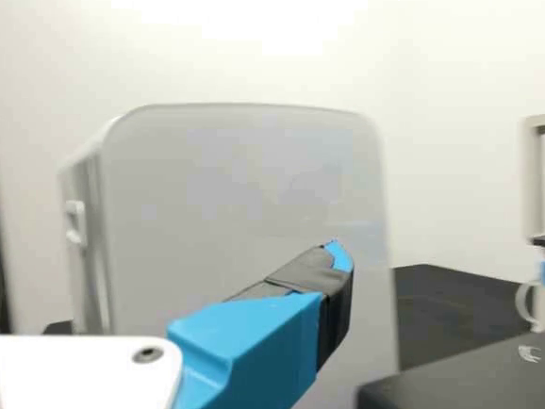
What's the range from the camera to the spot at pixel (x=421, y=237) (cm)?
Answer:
about 125.1cm
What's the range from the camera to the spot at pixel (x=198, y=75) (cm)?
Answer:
about 97.4cm
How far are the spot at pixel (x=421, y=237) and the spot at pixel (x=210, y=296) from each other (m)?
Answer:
about 1.067m
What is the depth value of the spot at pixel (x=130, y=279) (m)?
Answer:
about 0.274m
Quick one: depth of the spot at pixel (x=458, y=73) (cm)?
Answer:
about 109.1cm
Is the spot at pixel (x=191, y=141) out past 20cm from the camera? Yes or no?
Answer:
yes
